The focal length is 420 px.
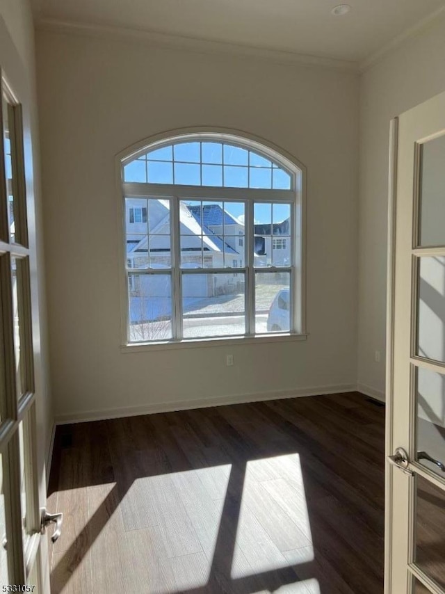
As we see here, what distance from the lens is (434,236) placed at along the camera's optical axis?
1.15m

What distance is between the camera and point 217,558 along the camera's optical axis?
6.86ft

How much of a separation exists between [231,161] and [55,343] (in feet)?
8.35

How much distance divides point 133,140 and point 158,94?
0.51 metres

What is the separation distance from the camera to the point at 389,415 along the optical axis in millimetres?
1360

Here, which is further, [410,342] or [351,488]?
[351,488]

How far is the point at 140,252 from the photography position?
4.17m

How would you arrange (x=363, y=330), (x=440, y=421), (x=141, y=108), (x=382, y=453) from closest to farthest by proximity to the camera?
(x=440, y=421), (x=382, y=453), (x=141, y=108), (x=363, y=330)

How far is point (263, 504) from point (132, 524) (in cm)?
80

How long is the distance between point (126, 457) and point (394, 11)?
434 centimetres

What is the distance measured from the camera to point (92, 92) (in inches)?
151

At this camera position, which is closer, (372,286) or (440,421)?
(440,421)

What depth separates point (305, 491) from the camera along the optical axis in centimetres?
271

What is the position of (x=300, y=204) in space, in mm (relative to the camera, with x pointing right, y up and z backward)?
(860, 1013, -4570)

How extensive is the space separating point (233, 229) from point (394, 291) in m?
3.25

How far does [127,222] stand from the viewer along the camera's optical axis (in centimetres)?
411

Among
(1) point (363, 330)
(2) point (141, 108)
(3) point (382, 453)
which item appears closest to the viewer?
(3) point (382, 453)

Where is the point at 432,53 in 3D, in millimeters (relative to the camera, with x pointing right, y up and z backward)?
(1879, 2177, -3713)

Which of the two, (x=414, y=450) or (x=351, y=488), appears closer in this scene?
(x=414, y=450)

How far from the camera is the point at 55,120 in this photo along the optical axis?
3750mm

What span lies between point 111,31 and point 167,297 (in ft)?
8.21

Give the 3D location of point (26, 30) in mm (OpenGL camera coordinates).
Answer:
(-1367, 1856, -2893)

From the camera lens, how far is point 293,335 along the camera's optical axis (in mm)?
4625
